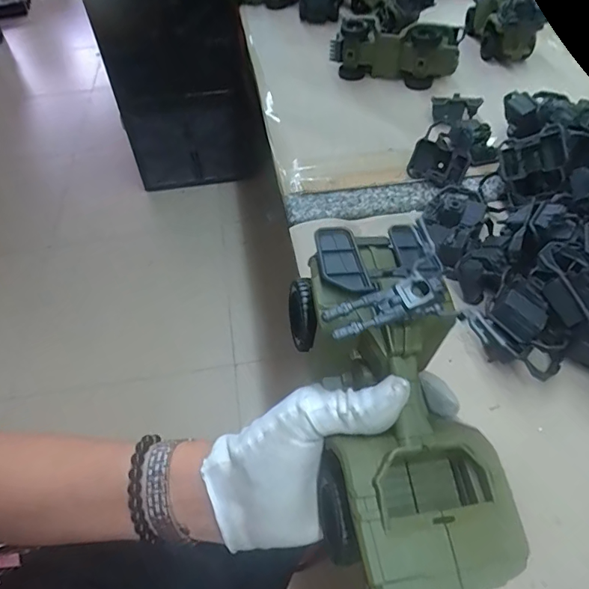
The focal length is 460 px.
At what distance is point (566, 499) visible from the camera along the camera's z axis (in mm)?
345

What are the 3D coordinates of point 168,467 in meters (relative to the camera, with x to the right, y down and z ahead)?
(-0.074, 0.102, 0.271)

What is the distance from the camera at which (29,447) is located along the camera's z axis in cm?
30.0

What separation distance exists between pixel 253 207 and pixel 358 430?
1547 mm

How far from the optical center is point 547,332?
43.1cm

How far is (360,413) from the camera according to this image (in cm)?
22.3

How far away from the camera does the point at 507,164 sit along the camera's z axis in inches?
21.65

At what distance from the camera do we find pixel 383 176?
24.04 inches

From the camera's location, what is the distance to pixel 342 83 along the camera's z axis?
803 mm

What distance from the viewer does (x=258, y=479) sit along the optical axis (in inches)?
9.55

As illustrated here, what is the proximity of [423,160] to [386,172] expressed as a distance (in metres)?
0.050

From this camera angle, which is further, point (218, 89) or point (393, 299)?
point (218, 89)

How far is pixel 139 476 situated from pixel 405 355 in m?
0.170

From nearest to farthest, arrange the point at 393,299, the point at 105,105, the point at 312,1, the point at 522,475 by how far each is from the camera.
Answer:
the point at 393,299 < the point at 522,475 < the point at 312,1 < the point at 105,105

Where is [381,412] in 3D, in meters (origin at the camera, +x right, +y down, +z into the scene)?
(0.041, 0.056, 0.219)

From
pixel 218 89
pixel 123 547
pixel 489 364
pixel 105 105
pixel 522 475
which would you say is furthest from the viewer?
pixel 105 105

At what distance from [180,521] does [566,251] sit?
0.392 metres

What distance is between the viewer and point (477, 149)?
1.933 ft

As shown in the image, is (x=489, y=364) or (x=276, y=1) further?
(x=276, y=1)

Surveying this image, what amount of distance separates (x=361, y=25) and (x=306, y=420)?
72.4 cm

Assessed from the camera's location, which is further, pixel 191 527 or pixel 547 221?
pixel 547 221

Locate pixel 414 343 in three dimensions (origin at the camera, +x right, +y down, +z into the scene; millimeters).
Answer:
(60, 25, 231)

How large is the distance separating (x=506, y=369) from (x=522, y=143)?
27.9 cm
